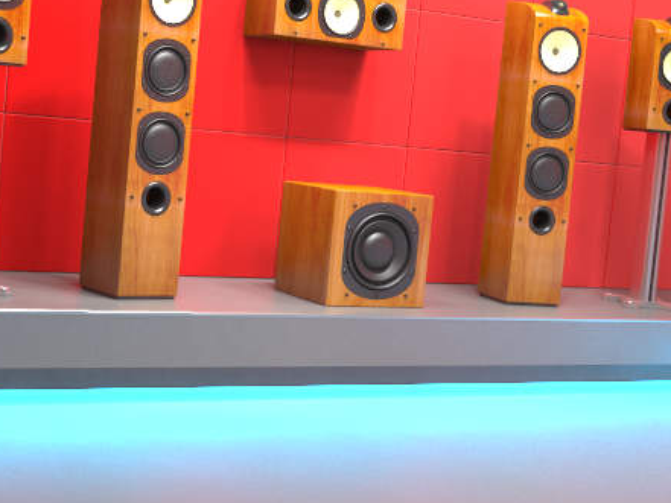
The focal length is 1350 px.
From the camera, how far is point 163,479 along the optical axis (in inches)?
116

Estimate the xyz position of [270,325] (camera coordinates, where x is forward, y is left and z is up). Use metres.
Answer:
(3.85, 0.19, -0.21)

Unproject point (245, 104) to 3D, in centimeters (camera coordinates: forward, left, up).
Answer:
(460, 31, 51)

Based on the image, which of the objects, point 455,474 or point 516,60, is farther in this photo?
point 516,60

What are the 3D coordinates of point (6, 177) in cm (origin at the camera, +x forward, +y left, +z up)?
(422, 104, 23)

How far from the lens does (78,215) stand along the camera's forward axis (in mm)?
4353

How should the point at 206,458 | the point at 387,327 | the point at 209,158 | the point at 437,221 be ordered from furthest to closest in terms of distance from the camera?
the point at 437,221, the point at 209,158, the point at 387,327, the point at 206,458

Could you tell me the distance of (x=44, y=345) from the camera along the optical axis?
3.53 metres

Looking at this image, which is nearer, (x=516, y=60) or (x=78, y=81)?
(x=78, y=81)

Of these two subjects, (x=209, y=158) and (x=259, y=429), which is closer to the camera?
(x=259, y=429)

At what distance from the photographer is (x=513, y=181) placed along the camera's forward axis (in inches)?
182

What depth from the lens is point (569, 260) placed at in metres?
5.39

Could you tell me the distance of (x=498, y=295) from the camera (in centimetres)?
468

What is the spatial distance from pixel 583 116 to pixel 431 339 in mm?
1592

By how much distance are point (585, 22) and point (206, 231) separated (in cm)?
147

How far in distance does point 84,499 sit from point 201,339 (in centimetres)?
105

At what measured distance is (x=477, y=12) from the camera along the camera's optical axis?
16.5ft

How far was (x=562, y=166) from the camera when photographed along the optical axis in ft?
15.2

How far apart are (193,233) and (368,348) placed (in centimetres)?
86

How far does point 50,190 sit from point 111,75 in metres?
0.58

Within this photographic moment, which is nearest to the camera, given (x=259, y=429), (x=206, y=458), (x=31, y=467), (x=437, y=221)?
(x=31, y=467)

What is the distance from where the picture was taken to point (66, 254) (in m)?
4.35

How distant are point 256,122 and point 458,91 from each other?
844 millimetres
